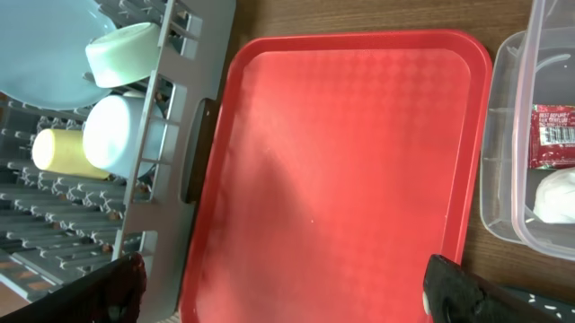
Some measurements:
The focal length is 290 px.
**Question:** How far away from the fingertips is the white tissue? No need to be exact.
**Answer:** 24 cm.

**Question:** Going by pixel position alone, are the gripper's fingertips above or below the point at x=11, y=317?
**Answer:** Above.

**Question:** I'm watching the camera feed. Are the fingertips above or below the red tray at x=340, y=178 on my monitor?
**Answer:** Below.

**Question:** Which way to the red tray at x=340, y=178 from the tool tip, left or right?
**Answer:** Right.

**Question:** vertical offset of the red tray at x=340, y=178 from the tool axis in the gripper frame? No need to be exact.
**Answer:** Down by 8 cm.

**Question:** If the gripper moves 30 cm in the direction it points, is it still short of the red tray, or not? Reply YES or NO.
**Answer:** NO.

